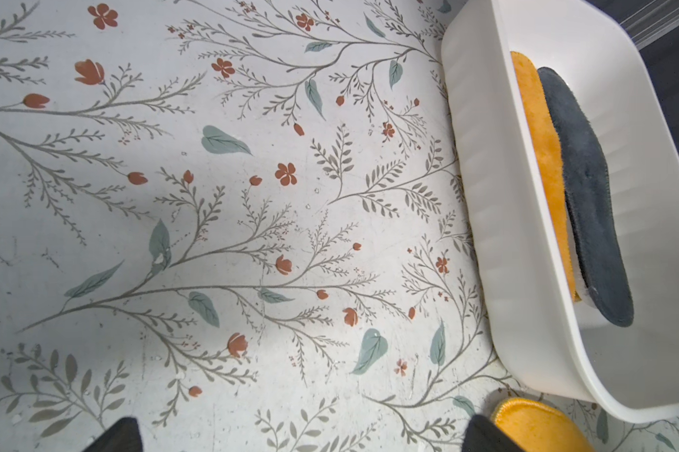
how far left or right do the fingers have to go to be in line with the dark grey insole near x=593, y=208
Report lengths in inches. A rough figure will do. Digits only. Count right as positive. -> +11
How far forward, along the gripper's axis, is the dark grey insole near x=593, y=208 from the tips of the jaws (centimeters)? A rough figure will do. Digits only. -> 23
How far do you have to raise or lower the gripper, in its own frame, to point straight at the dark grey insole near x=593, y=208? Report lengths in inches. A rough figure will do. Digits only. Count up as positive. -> -1
